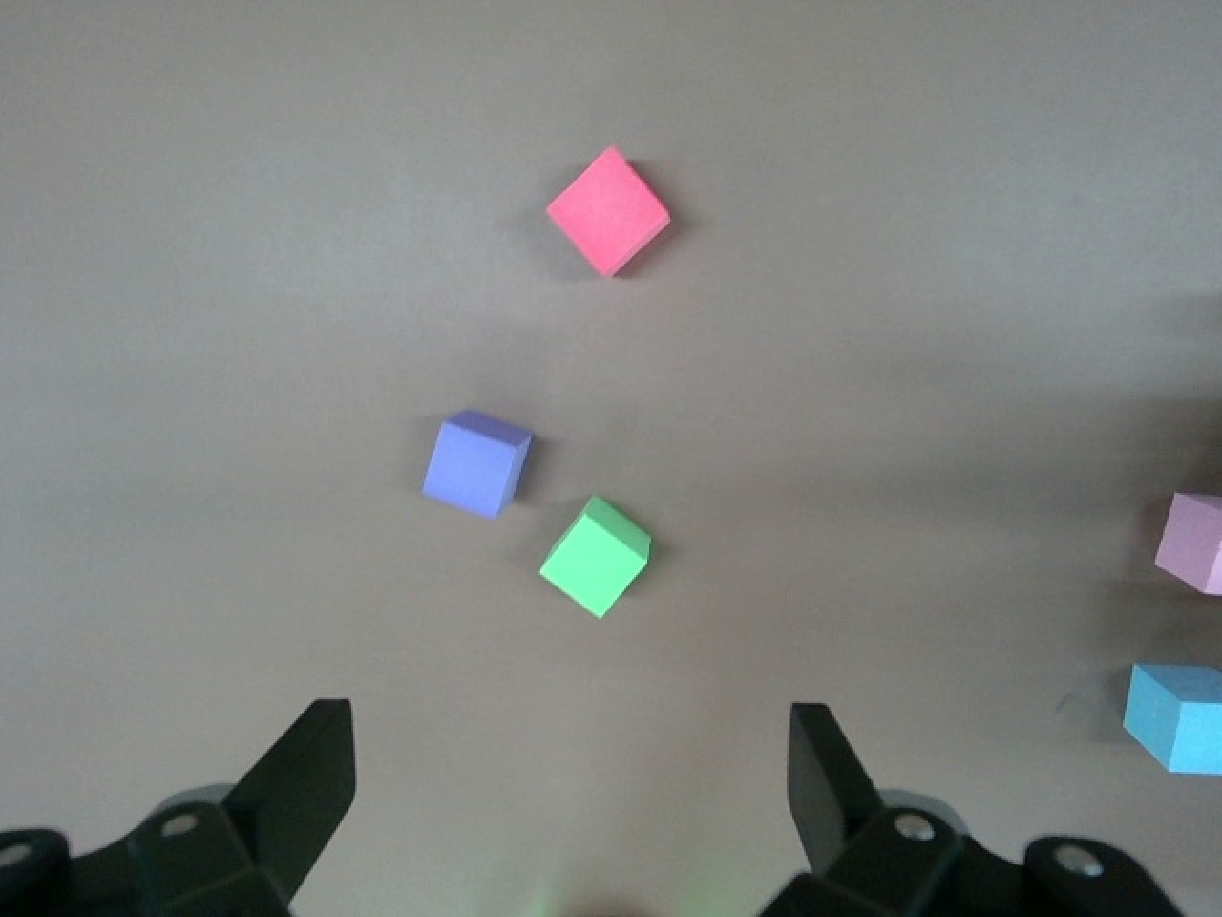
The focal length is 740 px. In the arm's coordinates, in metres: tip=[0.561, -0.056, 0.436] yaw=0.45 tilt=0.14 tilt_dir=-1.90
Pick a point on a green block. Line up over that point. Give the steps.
Green block: at (600, 554)
Spot straight below the gripper: (658, 440)
Gap right in the picture ≈ -0.042 m
Gap up in the picture ≈ -0.077 m
Picture right, in the arm's axes = (cos(yaw), sin(yaw)) = (cos(0.45), sin(0.45)) = (0.900, 0.435)
Picture up, in the arm's axes = (-sin(yaw), cos(yaw)) = (-0.435, 0.900)
Move = gap right × picture right + gap up × picture up = -0.042 × (0.900, 0.435) + (-0.077) × (-0.435, 0.900) = (-0.004, -0.088) m
Target = tip + move = (0.561, -0.056) + (-0.004, -0.088) = (0.557, -0.144) m
Distance to move = √((-0.004)² + (-0.088)²) = 0.088 m
Lined up before moving (within 0.02 m)? 0.088 ≥ 0.02, so no
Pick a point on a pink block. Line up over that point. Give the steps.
Pink block: at (608, 211)
Spot straight below the gripper: (658, 440)
Gap right in the picture ≈ -0.030 m
Gap up in the picture ≈ 0.170 m
Picture right, in the arm's axes = (cos(yaw), sin(yaw)) = (cos(0.45), sin(0.45)) = (0.900, 0.435)
Picture up, in the arm's axes = (-sin(yaw), cos(yaw)) = (-0.435, 0.900)
Move = gap right × picture right + gap up × picture up = -0.030 × (0.900, 0.435) + 0.170 × (-0.435, 0.900) = (-0.101, 0.140) m
Target = tip + move = (0.561, -0.056) + (-0.101, 0.140) = (0.460, 0.084) m
Distance to move = √((-0.101)² + 0.140²) = 0.173 m
Lined up before moving (within 0.02 m)? 0.173 ≥ 0.02, so no
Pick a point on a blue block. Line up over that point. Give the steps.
Blue block: at (482, 449)
Spot straight below the gripper: (658, 440)
Gap right in the picture ≈ -0.128 m
Gap up in the picture ≈ 0.003 m
Picture right, in the arm's axes = (cos(yaw), sin(yaw)) = (cos(0.45), sin(0.45)) = (0.900, 0.435)
Picture up, in the arm's axes = (-sin(yaw), cos(yaw)) = (-0.435, 0.900)
Move = gap right × picture right + gap up × picture up = -0.128 × (0.900, 0.435) + 0.003 × (-0.435, 0.900) = (-0.117, -0.053) m
Target = tip + move = (0.561, -0.056) + (-0.117, -0.053) = (0.444, -0.109) m
Distance to move = √((-0.117)² + (-0.053)²) = 0.128 m
Lined up before moving (within 0.02 m)? 0.128 ≥ 0.02, so no
